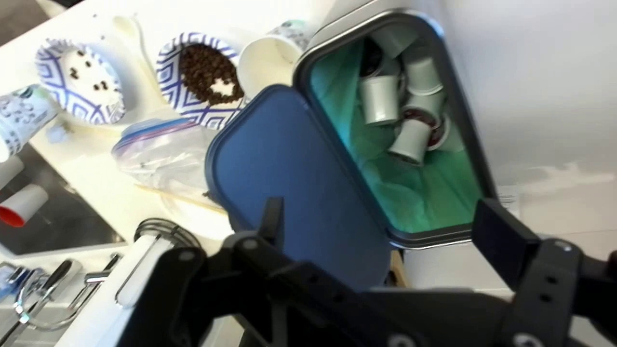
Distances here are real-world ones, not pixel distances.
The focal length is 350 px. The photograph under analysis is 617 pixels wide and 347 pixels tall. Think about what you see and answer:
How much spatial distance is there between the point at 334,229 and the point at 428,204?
5.79 inches

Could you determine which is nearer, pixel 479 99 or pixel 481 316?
pixel 481 316

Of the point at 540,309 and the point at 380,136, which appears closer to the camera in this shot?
the point at 540,309

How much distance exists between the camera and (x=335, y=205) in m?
0.322

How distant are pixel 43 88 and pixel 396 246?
2.136ft

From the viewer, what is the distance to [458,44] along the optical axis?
1.470 ft

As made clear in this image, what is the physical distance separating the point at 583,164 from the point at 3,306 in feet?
4.862

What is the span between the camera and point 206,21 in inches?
19.56

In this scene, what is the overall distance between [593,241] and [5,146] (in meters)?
0.972

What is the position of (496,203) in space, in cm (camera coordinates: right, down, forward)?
(7.8, 1.2, 15.0)

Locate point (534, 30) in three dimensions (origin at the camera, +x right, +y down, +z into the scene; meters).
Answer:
(0.264, -0.172, 0.419)

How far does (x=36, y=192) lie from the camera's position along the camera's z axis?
116.3 cm

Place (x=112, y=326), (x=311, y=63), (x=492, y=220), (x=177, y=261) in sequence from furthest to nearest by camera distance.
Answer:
(x=112, y=326) > (x=311, y=63) > (x=492, y=220) > (x=177, y=261)

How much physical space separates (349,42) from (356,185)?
5.36 inches

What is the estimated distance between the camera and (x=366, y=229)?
1.160 ft

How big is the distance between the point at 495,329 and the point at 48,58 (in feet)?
2.321

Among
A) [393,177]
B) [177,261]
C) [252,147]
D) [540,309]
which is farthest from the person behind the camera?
[393,177]

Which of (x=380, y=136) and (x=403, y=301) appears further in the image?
(x=380, y=136)

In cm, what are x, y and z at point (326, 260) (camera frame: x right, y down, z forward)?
(1.3, 7.6, 31.2)

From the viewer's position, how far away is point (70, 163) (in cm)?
76.5

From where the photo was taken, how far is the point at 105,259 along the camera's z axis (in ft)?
3.323

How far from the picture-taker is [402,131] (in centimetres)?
42.7

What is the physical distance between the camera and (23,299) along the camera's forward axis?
0.980m
